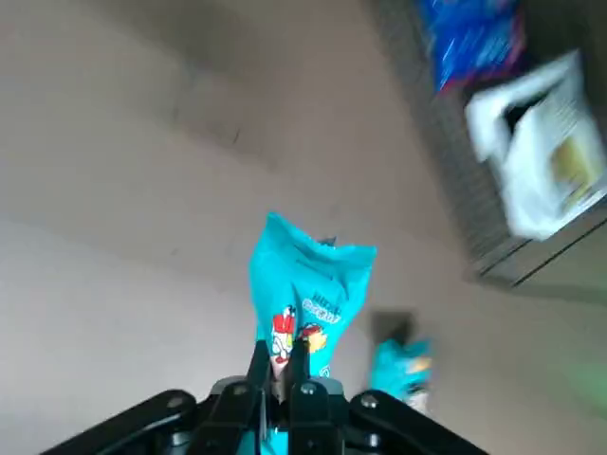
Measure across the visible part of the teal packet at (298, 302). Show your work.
Actual size ≈ 4.3 cm
Edge pixels: (252, 286), (351, 320)
Size in pixels = √((351 − 252)² + (320 − 286)²) = 105 px
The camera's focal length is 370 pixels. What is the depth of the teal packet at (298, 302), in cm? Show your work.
Depth = focal length × actual size ÷ size in pixels = 370 × 4.3 ÷ 105 = 15.2 cm
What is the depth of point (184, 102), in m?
0.312
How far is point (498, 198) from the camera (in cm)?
40.3
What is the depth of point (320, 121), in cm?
34.5
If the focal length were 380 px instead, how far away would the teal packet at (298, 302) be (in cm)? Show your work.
Depth = focal length × actual size ÷ size in pixels = 380 × 4.3 ÷ 105 = 15.6 cm
